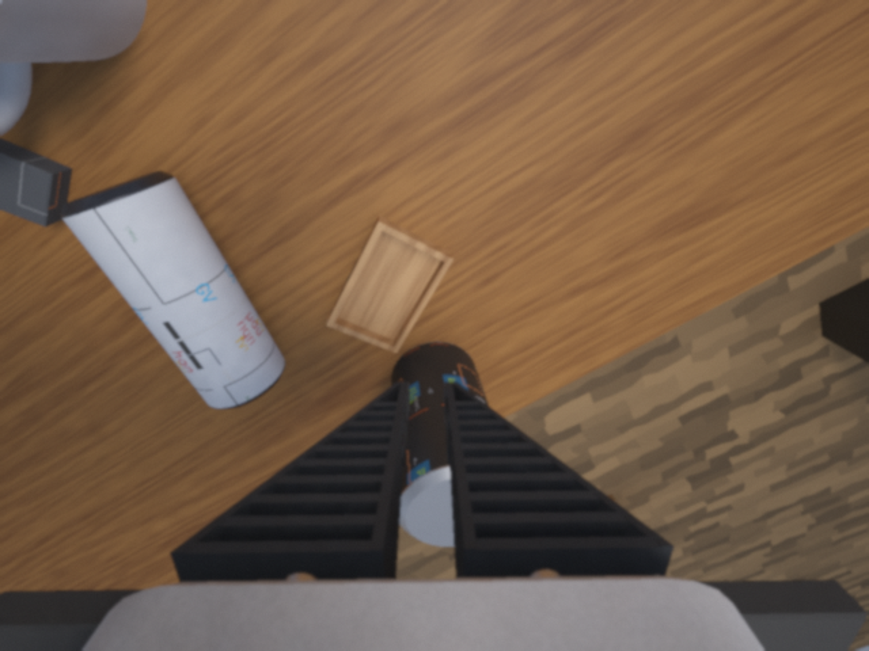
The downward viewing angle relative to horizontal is 59 degrees.
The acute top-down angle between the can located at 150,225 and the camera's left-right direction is 74 degrees.
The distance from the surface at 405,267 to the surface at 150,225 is 14 centimeters.
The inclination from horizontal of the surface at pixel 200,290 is 44 degrees.
